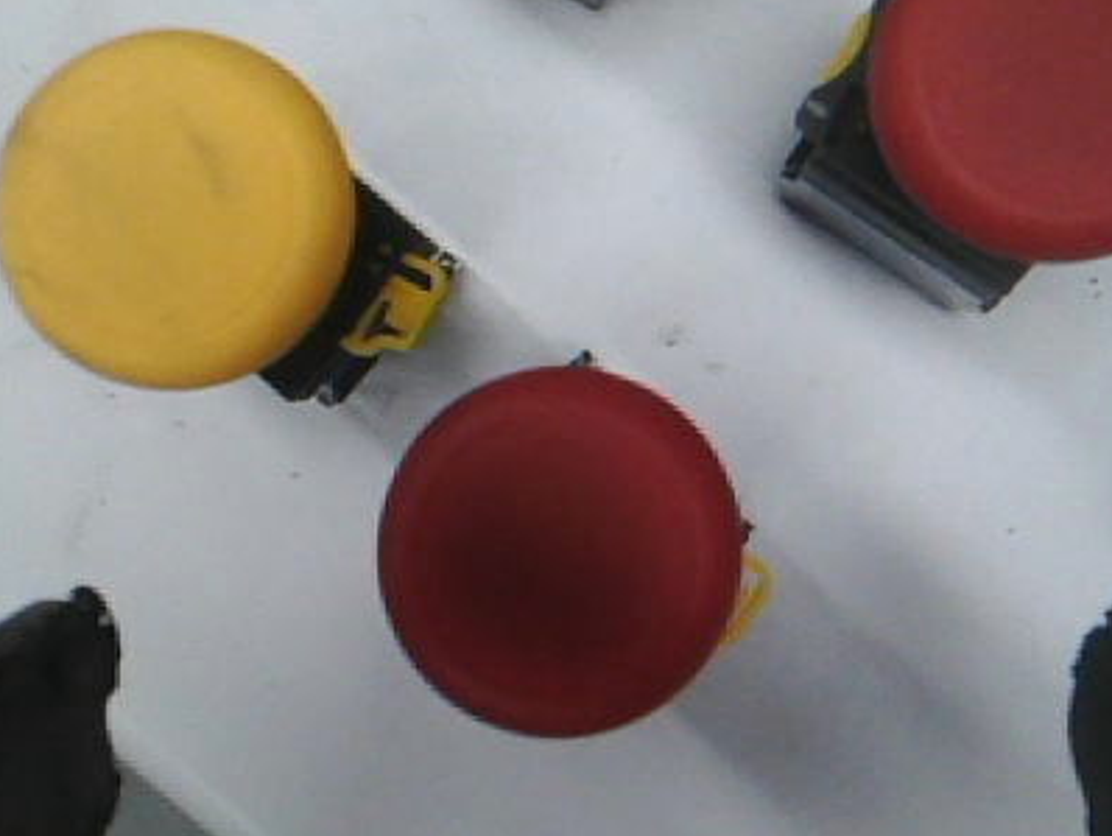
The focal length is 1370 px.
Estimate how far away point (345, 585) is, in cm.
21.4
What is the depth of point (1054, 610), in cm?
21.2
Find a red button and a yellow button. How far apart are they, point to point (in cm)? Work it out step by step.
Red button: at (1057, 68), depth: about 14.0 cm
Yellow button: at (174, 208), depth: about 14.4 cm
Offset across the image: about 9.2 cm
Depth offset = 14.4 - 14.0 = 0.4 cm
Straight-line distance = sqrt(offset across the image^2 + depth offset^2) = sqrt(9.2^2 + 0.4^2) = 9.2 cm
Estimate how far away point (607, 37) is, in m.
0.215
